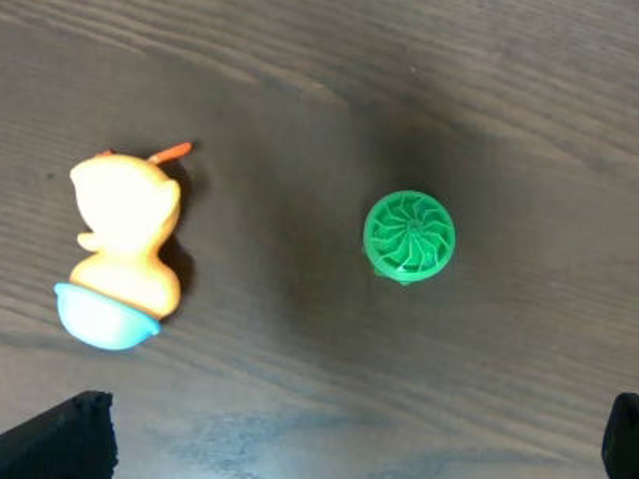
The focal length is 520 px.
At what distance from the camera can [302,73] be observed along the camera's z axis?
13.30 inches

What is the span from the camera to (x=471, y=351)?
295mm

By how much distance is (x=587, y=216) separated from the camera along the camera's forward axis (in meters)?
0.317

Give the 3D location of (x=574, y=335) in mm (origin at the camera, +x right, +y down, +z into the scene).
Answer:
(153, 57, 298)

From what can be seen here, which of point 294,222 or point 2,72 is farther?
point 2,72

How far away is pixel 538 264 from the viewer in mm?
309

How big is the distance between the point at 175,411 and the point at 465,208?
206mm

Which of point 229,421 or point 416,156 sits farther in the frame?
point 416,156

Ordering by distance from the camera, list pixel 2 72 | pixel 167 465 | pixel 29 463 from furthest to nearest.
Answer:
1. pixel 2 72
2. pixel 167 465
3. pixel 29 463

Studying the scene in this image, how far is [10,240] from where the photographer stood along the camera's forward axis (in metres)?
0.307

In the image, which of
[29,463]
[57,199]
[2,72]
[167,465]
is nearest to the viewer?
[29,463]

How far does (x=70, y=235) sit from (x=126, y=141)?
0.065 m

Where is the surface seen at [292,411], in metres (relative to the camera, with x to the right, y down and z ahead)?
(-0.014, 0.095, 0.285)

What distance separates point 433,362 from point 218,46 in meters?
0.242

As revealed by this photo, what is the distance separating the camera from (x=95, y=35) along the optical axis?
342 millimetres

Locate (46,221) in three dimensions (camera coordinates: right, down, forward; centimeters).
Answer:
(-15.8, -1.1, 31.0)

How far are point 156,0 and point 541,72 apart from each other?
26.5cm

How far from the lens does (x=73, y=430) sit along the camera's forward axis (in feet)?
0.291

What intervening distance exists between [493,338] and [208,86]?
23.6 cm

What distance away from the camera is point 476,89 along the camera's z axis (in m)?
0.338

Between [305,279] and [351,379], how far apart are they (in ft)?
0.206

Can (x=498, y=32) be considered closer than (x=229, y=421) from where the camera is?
No

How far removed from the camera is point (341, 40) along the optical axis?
345 millimetres
